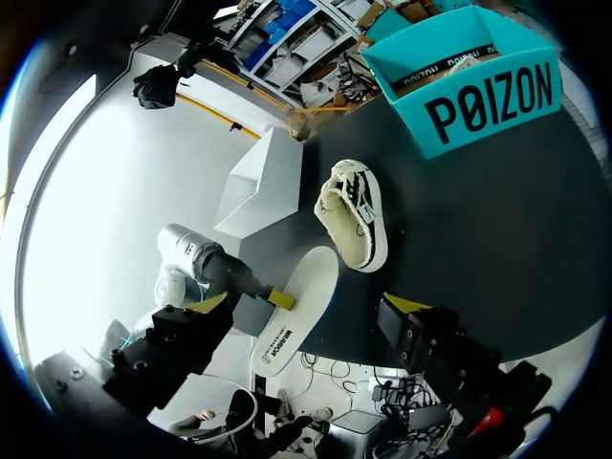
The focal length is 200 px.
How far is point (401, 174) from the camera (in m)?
0.370
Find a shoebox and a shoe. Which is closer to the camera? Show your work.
Shoebox: at (449, 99), depth ≈ 19.8 cm
Shoe: at (366, 255), depth ≈ 35.2 cm
Comparison: 19.8 < 35.2
Answer: shoebox
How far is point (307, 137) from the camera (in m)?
2.206
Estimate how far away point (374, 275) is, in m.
0.349
